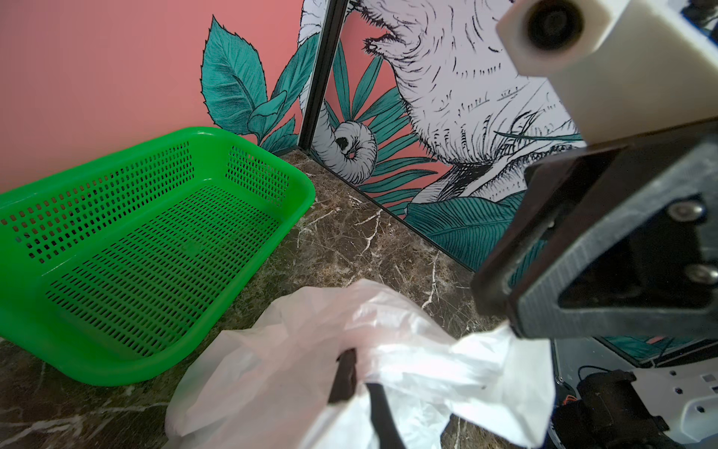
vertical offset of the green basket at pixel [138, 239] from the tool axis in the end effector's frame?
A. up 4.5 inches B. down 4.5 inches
B
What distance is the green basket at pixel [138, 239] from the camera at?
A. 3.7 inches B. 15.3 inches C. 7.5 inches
B
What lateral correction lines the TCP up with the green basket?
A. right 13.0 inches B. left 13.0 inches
B
